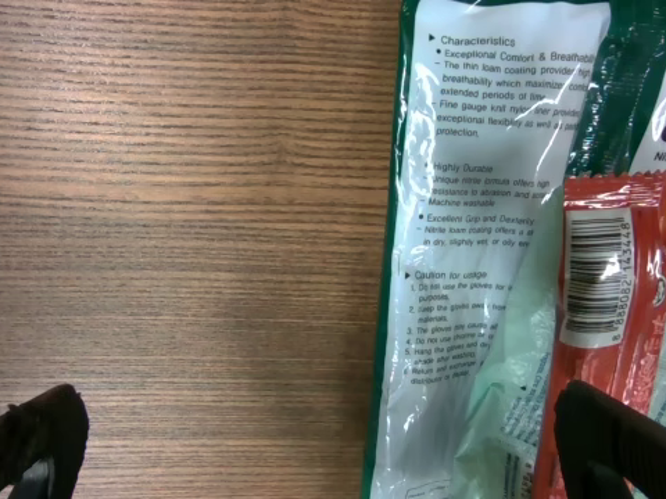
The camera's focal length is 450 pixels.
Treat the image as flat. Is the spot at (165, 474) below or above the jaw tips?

below

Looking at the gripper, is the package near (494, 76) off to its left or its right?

right

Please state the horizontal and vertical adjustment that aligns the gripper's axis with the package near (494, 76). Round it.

right by 5cm and up by 6cm

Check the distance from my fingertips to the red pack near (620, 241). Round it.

8cm

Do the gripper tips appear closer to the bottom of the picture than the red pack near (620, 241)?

yes

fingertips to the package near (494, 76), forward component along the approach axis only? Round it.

6cm

